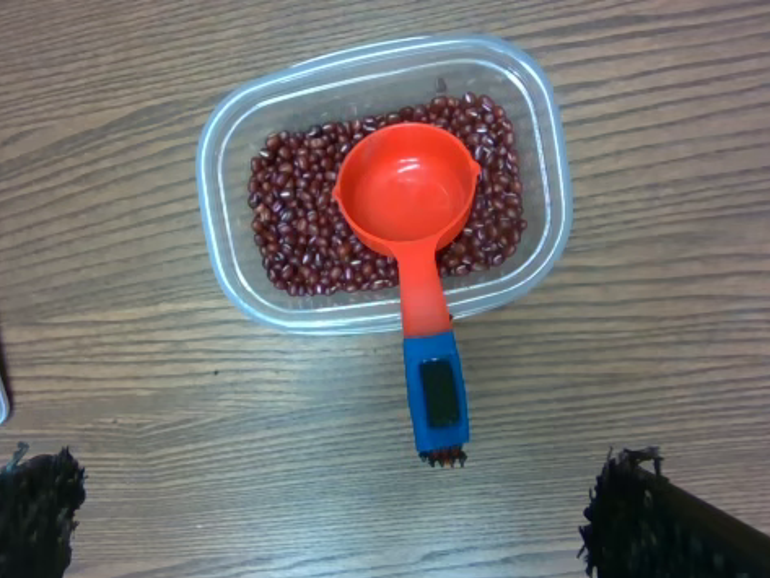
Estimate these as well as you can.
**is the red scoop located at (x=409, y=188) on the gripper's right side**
yes

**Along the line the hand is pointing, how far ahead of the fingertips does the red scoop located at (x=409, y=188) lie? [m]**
around 0.192m

